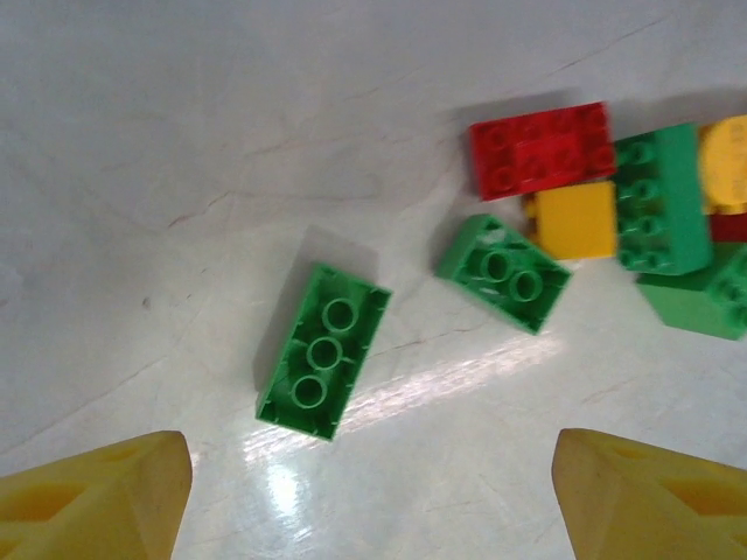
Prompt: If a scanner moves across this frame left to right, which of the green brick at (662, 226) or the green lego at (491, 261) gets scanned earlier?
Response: the green lego

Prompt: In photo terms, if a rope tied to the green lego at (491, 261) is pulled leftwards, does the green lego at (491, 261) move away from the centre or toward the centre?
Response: toward the centre

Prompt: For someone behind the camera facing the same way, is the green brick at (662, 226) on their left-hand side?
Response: no

